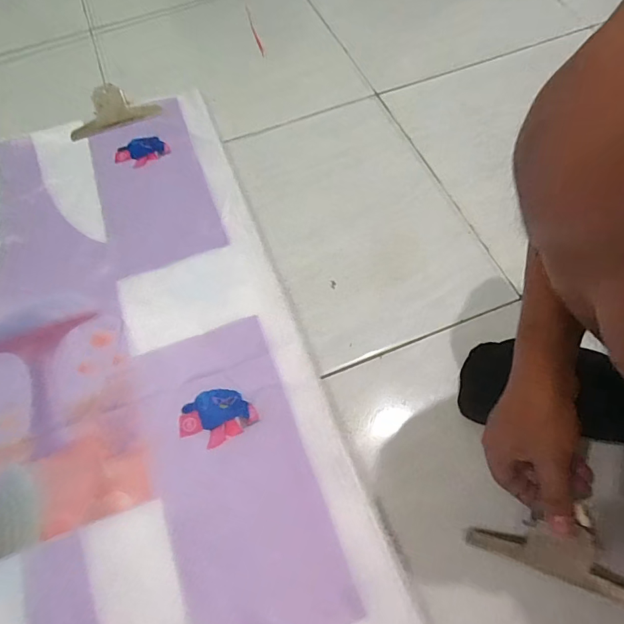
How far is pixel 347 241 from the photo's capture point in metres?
0.56

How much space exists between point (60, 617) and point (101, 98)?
2.172 feet

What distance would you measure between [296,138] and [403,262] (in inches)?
10.33

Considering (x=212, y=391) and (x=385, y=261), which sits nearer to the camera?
(x=212, y=391)

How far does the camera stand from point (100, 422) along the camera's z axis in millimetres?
457

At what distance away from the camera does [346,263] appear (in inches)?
21.63

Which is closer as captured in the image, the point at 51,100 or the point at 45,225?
the point at 45,225

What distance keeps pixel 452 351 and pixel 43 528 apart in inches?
17.57

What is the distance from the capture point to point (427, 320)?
51.6cm

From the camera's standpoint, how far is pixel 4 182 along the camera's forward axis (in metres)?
0.61

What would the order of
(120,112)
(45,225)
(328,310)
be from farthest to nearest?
(120,112) > (45,225) > (328,310)

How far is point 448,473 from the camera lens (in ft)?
1.43

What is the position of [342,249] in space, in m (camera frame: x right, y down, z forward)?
(0.039, -0.080, 0.558)

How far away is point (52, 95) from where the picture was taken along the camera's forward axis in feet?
2.36

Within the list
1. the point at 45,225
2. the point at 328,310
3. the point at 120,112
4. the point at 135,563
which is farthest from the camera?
the point at 120,112

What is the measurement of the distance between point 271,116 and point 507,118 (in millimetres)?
374

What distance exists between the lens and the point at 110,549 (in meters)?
0.40

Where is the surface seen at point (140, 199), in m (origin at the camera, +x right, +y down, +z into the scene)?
(-0.234, -0.153, 0.600)

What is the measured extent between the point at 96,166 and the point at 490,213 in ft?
1.81

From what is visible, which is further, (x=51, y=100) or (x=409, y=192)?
(x=51, y=100)

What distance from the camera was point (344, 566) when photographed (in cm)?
38.7

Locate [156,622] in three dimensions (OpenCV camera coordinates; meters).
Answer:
(-0.133, 0.267, 0.377)

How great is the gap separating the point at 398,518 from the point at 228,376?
0.726 ft
